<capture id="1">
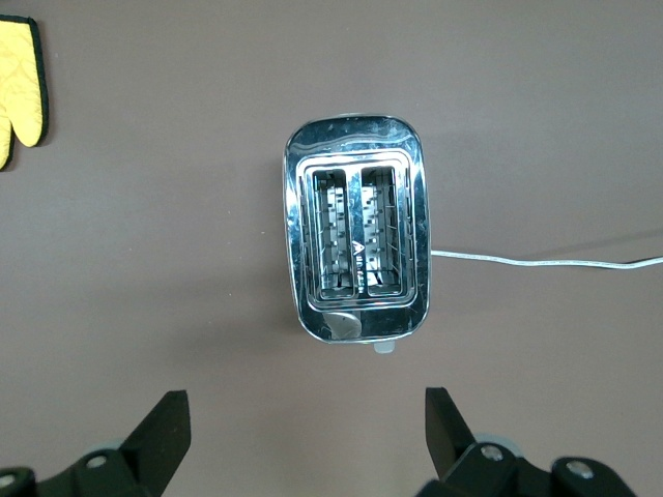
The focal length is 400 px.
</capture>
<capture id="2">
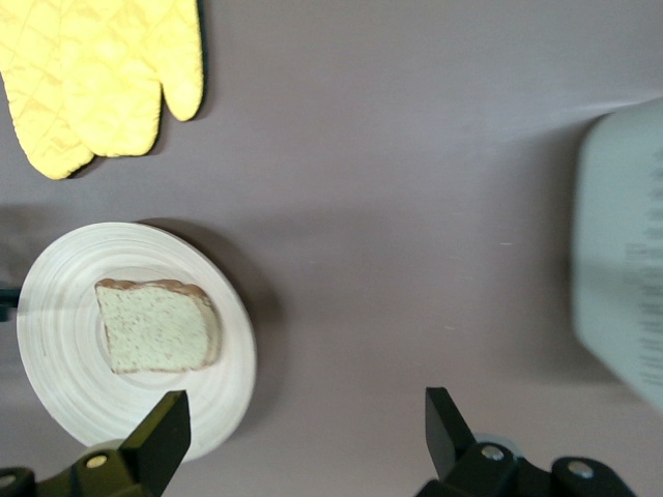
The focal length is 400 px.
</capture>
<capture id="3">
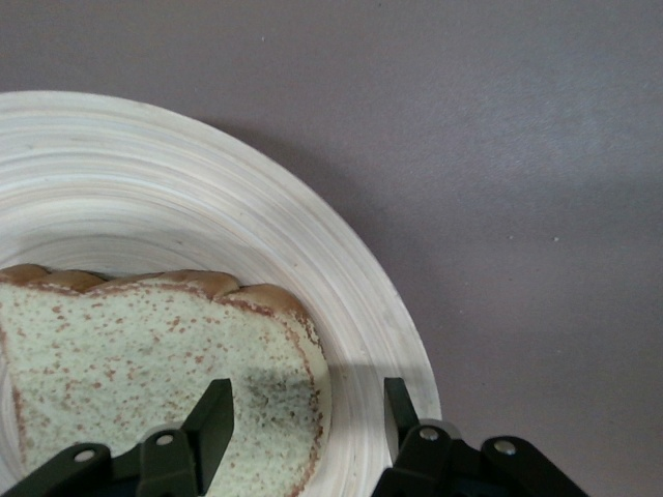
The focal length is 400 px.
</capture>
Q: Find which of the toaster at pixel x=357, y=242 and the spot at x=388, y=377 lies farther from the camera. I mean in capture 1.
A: spot at x=388, y=377
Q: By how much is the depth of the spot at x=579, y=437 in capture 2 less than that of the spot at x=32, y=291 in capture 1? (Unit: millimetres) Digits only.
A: 187
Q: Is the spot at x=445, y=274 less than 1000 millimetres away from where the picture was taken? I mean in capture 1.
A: yep
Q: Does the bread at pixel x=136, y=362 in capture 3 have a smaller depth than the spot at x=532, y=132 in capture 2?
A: yep
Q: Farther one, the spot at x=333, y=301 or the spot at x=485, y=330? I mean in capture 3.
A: spot at x=485, y=330
